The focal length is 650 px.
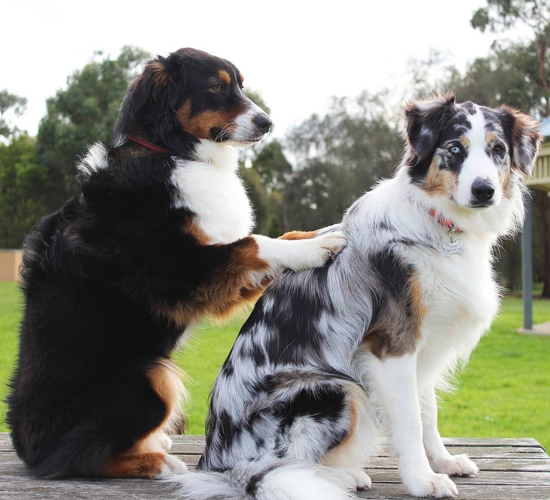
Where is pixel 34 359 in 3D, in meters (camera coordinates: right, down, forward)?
(-1.20, 0.55, 3.23)

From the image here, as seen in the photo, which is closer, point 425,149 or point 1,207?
point 425,149

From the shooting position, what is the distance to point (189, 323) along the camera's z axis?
351cm

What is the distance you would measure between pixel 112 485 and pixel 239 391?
0.76 metres

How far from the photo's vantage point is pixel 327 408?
299cm

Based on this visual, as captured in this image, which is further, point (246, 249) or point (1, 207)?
point (1, 207)

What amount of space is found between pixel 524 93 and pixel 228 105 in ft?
90.8

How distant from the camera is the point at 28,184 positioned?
34094 mm

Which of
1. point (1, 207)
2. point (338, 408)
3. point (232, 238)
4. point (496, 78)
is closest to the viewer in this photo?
point (338, 408)

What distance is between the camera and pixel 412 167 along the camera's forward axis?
10.9 ft

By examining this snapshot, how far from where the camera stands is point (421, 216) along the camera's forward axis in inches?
125

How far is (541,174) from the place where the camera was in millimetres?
13422

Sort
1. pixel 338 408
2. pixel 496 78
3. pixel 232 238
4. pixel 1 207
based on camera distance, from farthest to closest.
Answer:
pixel 1 207
pixel 496 78
pixel 232 238
pixel 338 408

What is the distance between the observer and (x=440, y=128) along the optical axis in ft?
10.5

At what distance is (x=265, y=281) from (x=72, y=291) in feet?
3.32

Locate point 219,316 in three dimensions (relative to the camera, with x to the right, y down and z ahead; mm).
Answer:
(-306, 368, 3582)

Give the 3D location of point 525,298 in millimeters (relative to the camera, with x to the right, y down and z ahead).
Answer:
(5753, 1105, 14836)

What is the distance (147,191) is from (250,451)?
1.43 meters

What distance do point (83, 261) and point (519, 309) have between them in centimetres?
1960

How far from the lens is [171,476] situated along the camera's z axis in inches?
128

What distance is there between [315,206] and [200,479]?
1101 inches

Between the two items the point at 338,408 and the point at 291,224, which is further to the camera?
the point at 291,224

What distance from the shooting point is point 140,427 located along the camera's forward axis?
3229 millimetres
